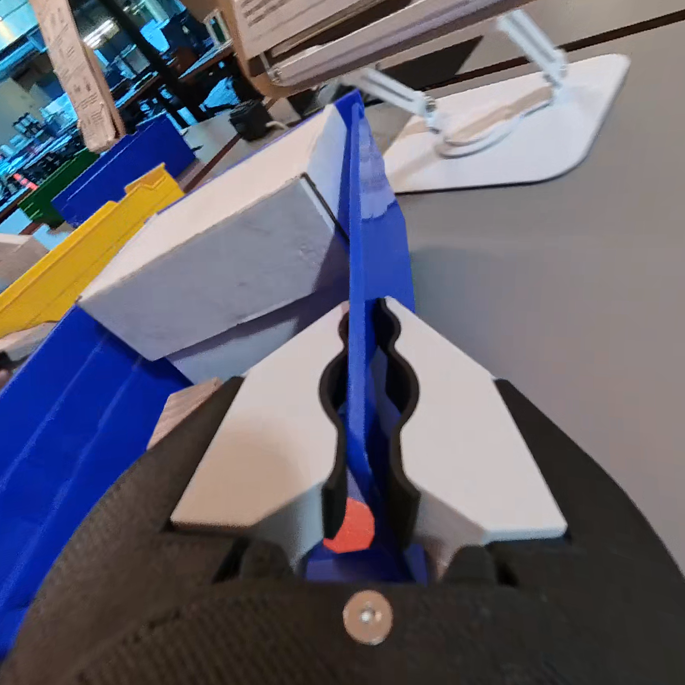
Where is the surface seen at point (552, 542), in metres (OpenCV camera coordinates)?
(0.032, 0.030, 0.061)

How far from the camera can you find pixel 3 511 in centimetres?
21.2

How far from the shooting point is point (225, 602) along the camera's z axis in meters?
0.053

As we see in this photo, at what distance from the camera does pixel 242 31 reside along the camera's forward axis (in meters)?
0.354

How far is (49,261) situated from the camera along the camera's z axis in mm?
590

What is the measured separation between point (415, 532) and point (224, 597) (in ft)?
0.119

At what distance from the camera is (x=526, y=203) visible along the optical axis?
0.978 ft

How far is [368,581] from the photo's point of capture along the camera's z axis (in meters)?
0.130

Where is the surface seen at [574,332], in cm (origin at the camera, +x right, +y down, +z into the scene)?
(13.1, -0.6, 21.9)

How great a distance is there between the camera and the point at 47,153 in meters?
5.230

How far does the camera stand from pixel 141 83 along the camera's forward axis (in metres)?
3.659

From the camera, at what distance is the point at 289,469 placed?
74 mm

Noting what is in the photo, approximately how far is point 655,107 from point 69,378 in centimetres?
44.1

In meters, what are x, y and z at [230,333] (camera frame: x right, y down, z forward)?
(-0.069, -0.006, 0.266)
